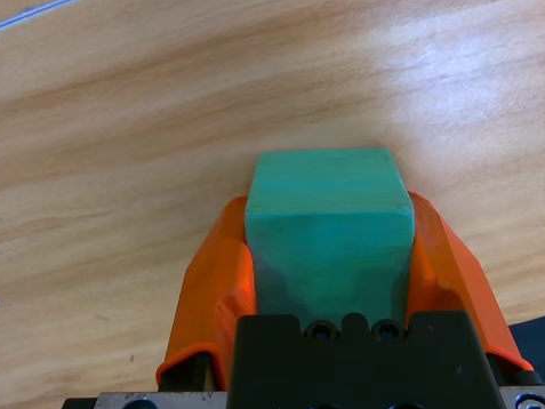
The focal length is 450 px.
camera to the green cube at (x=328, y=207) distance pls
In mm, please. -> approximately 109 mm
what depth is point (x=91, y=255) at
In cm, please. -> approximately 16.9 cm
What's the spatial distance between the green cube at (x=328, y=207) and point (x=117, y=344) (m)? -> approximately 0.126 m
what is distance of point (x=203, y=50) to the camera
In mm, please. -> approximately 129 mm
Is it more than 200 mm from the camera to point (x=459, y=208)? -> no
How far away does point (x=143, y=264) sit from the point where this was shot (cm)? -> approximately 16.9 cm
